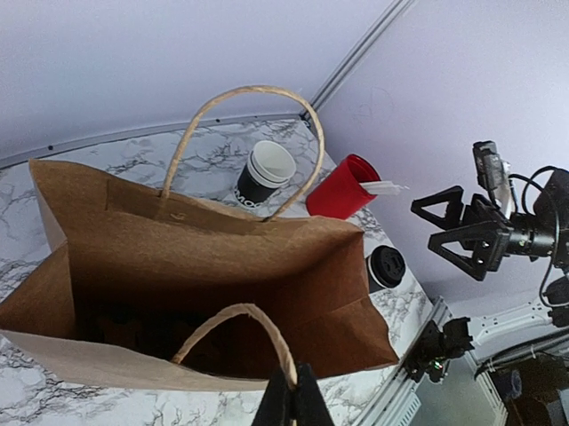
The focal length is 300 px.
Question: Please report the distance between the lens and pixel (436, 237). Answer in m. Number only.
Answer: 0.30

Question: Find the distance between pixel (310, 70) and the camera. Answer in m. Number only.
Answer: 0.76

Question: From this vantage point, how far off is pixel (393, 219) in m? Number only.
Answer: 0.87

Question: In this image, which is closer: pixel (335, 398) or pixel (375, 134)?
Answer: pixel (335, 398)

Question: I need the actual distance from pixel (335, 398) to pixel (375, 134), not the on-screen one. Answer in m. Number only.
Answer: 0.70

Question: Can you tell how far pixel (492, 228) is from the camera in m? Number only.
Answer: 0.26

